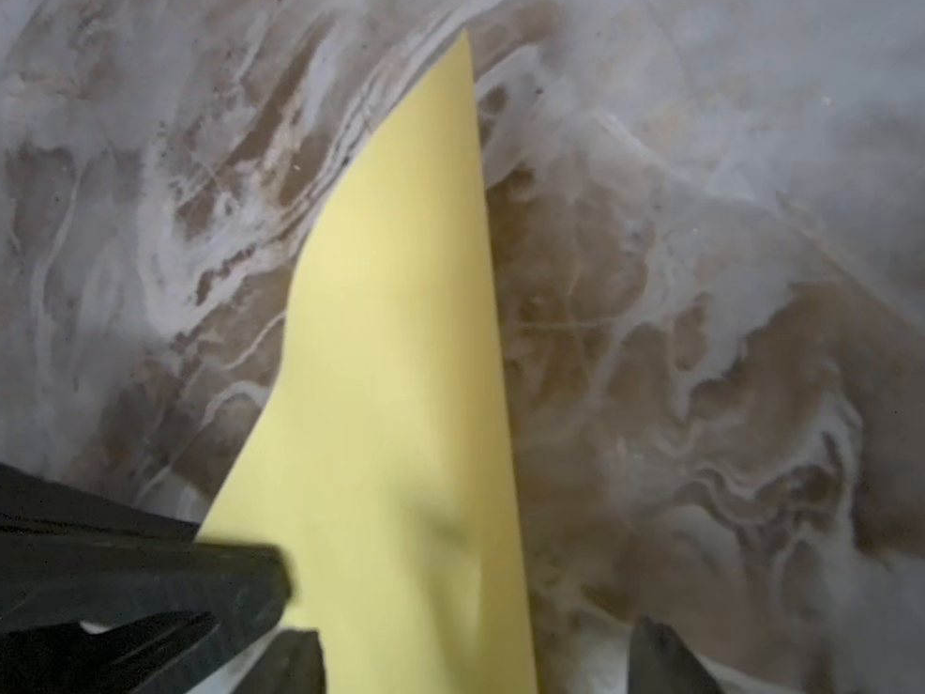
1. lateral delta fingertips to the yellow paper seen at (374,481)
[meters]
0.022 m to the left
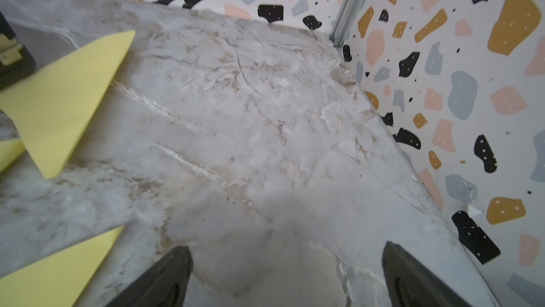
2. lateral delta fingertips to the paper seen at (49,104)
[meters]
0.211 m to the left
